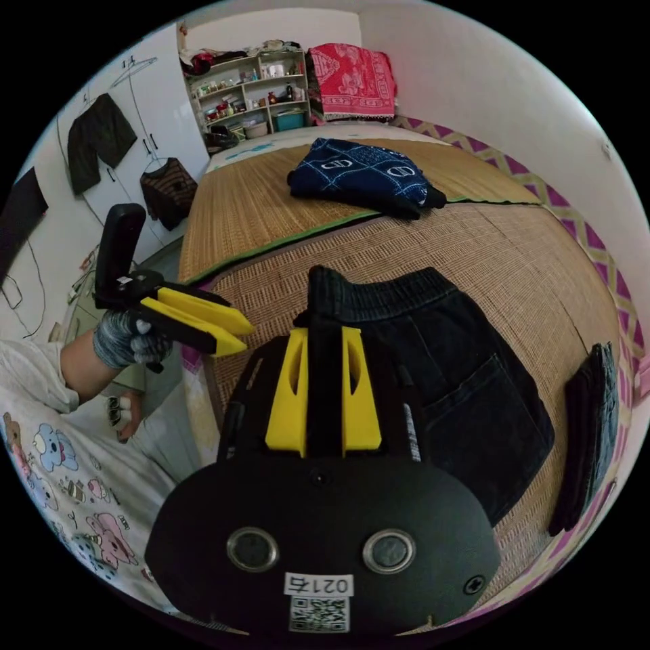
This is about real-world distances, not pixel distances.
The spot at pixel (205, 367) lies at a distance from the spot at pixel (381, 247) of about 37.7 centimeters.
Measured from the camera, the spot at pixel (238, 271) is 34.0 centimeters away.
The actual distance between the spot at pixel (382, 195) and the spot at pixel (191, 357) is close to 50.8 centimeters.
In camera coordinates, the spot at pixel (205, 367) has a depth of 26.4 centimeters.
